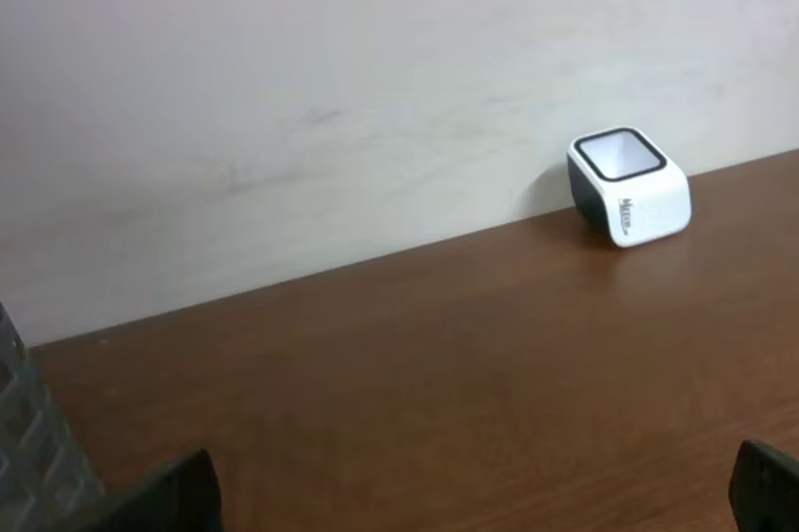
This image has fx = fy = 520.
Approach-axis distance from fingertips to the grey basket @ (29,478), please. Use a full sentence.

The grey basket @ (29,478) lies ahead of the gripper tips, along the gripper axis, by 96 mm.

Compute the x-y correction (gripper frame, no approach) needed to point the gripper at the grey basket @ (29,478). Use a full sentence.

Move the gripper 197 mm to the left and 102 mm down.

